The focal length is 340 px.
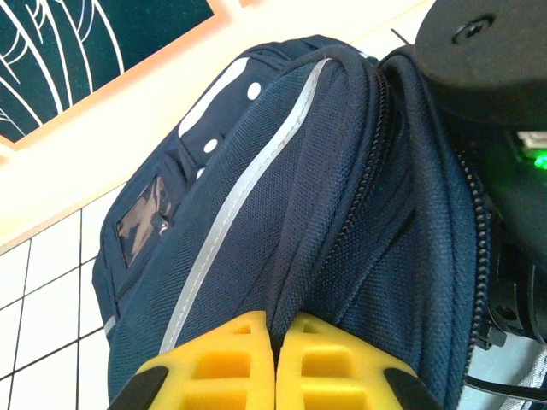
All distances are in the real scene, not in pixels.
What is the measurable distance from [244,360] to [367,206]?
46 mm

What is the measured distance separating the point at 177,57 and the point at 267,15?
0.391ft

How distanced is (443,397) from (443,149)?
0.166 feet

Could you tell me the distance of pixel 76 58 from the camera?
380 millimetres

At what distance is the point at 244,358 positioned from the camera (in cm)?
7.0

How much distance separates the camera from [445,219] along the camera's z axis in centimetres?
6.9

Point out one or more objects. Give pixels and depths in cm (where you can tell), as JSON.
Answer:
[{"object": "small clear window pocket", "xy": [141, 213]}, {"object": "zipper", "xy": [363, 192], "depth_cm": 8.1}]

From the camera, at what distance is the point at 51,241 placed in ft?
1.63

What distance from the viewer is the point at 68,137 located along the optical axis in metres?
0.45

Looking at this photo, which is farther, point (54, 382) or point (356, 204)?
point (54, 382)

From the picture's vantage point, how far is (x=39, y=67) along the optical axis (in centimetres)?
37.7

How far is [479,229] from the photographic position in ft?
0.23

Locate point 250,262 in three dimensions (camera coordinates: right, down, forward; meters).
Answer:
(-0.007, 0.018, 0.109)

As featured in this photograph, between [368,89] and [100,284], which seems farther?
[100,284]

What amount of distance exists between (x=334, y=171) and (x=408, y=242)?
0.02 meters

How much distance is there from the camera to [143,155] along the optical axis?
1.616 ft

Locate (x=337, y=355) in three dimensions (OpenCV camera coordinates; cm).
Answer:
(1.4, 3.1, 7.1)

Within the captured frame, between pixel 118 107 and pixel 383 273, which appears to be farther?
pixel 118 107
